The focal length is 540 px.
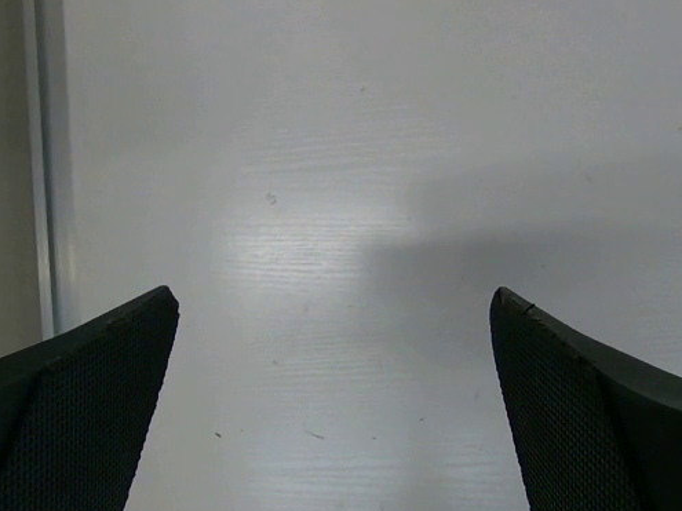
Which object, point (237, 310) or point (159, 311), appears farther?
point (237, 310)

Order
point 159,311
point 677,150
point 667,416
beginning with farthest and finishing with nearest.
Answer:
point 677,150, point 159,311, point 667,416

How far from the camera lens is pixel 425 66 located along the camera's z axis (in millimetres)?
366

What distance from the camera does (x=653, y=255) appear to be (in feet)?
1.142

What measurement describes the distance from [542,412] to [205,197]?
32.7 centimetres

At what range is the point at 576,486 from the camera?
0.299 feet

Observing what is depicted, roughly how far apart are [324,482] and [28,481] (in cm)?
33.1

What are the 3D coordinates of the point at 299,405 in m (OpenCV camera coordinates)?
(-0.029, 0.106, 0.389)

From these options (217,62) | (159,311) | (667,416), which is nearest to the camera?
(667,416)

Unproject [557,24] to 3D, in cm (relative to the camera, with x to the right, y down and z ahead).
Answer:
(14.5, -15.5, 35.2)

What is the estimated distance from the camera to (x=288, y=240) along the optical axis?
386 millimetres

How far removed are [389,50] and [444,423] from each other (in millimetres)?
260

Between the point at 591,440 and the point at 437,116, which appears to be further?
the point at 437,116

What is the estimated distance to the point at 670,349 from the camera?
34.8 cm

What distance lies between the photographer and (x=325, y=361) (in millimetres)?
385

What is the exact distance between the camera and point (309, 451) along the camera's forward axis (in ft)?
1.275

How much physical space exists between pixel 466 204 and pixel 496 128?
0.180ft

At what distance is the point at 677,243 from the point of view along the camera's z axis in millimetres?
346

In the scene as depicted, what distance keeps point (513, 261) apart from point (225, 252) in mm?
202

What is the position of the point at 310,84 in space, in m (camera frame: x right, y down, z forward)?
(-0.021, -0.121, 0.379)

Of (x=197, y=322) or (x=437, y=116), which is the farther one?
(x=197, y=322)

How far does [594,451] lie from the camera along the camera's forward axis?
84 millimetres

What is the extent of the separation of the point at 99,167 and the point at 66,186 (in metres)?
0.035
